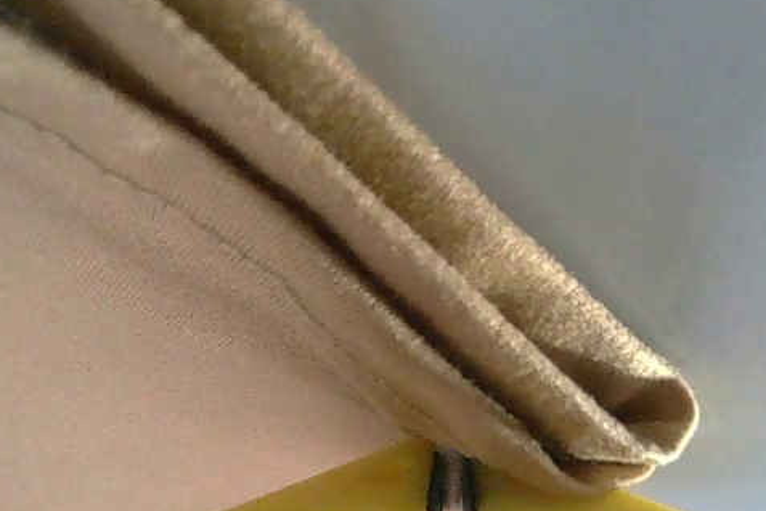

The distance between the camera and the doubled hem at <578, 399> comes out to 71 mm.
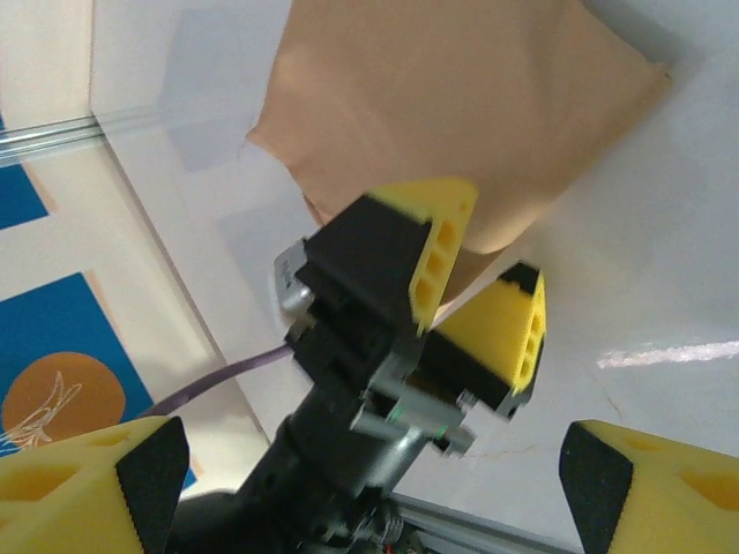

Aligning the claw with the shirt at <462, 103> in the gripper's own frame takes 49 mm right and 46 mm up.
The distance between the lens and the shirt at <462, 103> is 247 mm.
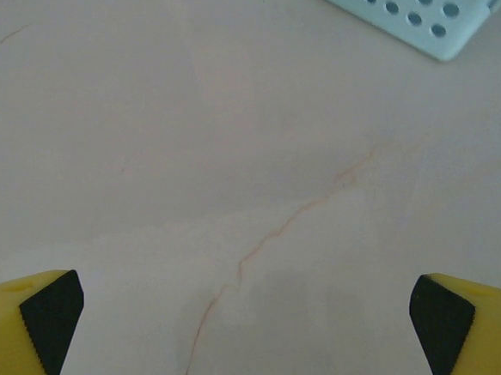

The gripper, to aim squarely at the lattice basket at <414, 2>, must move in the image up.
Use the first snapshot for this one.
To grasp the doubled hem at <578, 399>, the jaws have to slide right.
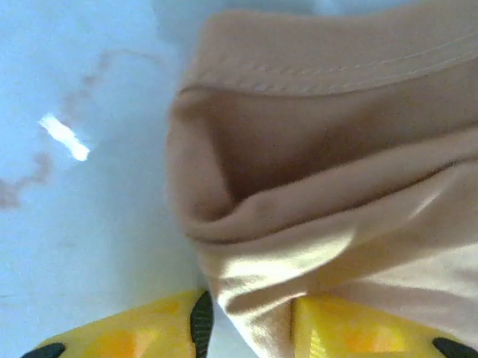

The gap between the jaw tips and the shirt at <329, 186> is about 40 mm.
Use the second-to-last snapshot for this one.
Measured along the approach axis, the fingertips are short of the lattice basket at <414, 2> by 143 mm.
